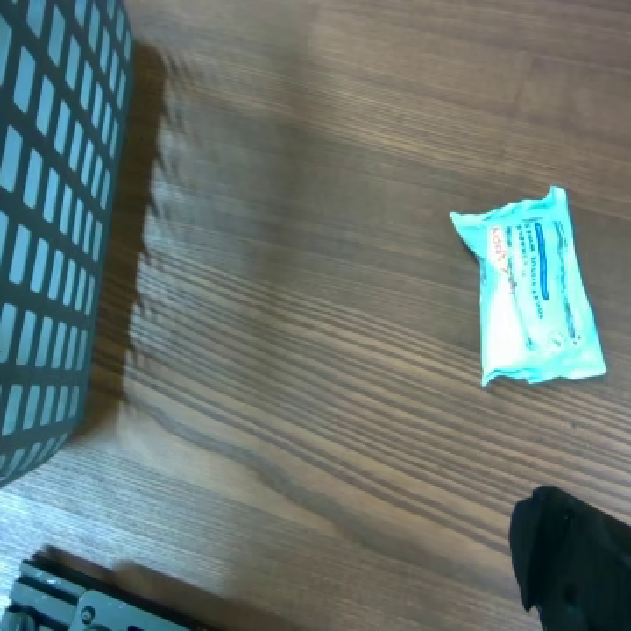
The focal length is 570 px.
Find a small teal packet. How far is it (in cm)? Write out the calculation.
Position in the image: (542, 347)
Edge pixels: (505, 206), (545, 379)
Apparent size = √((545 − 505)² + (379 − 206)²) = 178 px
Physical size ≈ 11.4 cm
Distance from the camera = focal length × physical size ÷ apparent size = 570 × 11.4 ÷ 178 = 36.5 cm
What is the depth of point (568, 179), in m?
0.402
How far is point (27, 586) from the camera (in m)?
0.385
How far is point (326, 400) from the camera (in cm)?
39.8
